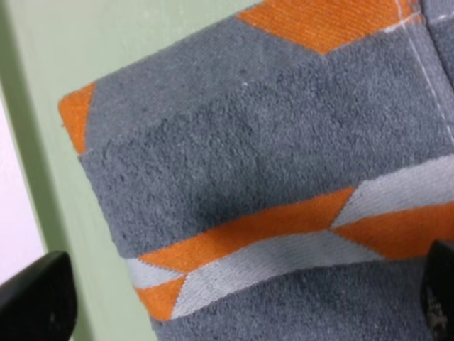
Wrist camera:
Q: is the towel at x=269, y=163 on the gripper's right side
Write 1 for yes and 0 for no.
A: 1
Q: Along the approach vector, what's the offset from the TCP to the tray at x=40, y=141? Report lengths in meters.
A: Approx. 0.118 meters
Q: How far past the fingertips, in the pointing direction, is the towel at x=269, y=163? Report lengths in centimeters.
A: Approx. 5.0 centimeters
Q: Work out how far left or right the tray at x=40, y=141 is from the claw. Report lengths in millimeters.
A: Left 105 millimeters
